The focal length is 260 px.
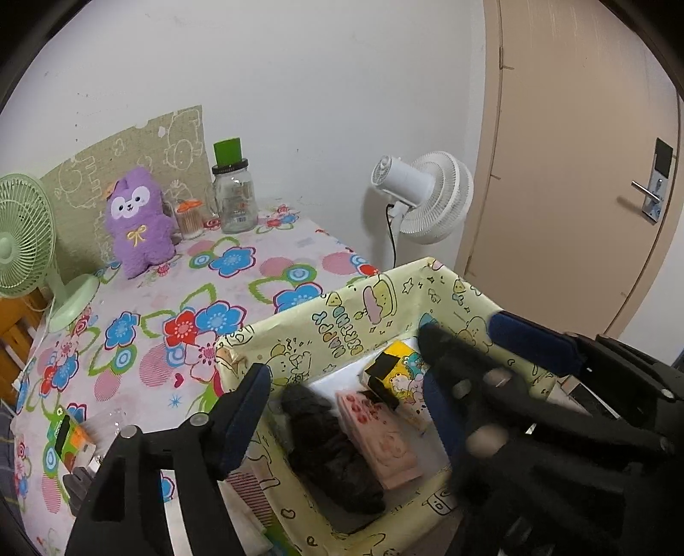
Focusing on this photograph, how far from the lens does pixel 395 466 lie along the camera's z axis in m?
0.165

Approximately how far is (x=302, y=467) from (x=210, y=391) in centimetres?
13.2

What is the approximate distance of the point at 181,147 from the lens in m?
0.418

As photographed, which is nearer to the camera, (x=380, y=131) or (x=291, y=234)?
(x=291, y=234)

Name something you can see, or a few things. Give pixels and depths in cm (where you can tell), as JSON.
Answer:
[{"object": "white fan", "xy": [423, 197], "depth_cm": 65.3}, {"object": "door", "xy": [577, 171]}]

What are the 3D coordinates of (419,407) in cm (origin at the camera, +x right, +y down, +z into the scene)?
(5.7, 8.4, 18.5)

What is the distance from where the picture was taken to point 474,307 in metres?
0.193

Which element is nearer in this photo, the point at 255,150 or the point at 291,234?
the point at 291,234

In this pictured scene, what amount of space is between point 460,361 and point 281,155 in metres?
0.647

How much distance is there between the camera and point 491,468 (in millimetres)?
34

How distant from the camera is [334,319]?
0.639 feet

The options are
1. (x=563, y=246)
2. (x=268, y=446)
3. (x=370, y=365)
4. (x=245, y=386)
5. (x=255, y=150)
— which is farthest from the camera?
(x=563, y=246)

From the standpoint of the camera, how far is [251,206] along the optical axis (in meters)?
0.467

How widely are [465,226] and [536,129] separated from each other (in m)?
0.605

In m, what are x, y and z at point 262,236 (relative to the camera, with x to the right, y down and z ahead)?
(-0.154, -0.116, 0.464)

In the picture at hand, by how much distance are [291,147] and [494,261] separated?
991 millimetres

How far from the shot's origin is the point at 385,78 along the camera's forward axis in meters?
0.565

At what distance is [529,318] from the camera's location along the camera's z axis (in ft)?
3.273
